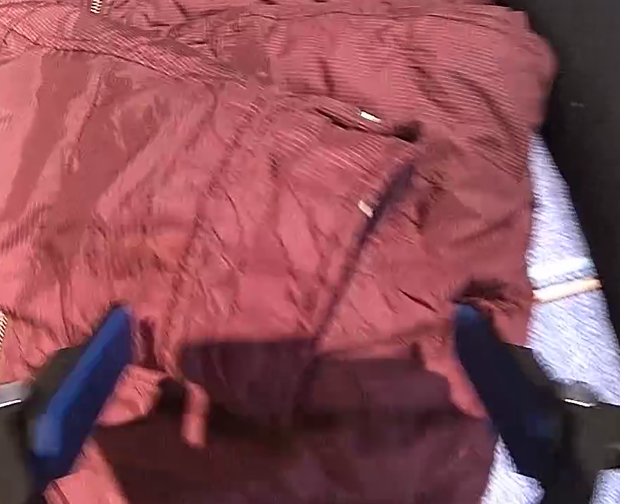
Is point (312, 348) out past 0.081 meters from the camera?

yes

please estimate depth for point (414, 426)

0.178 meters

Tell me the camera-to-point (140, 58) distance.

0.177 meters

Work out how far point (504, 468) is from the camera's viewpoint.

0.190 meters

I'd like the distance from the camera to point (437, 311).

0.178 meters

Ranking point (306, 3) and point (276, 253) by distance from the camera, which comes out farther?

point (306, 3)

